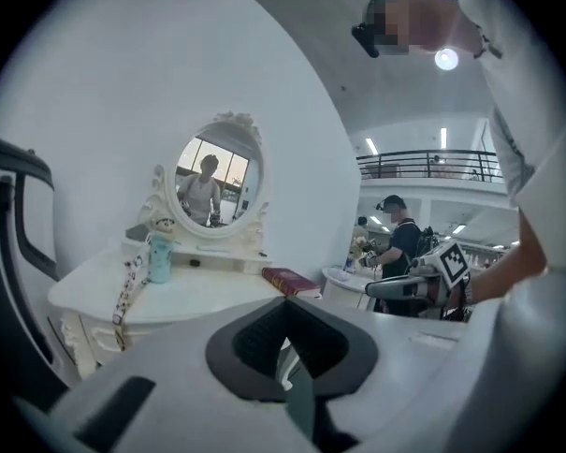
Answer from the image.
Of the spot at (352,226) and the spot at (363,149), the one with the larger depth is the spot at (363,149).
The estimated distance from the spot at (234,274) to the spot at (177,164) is 1.9 ft.
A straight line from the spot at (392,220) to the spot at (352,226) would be 1.9 ft long.
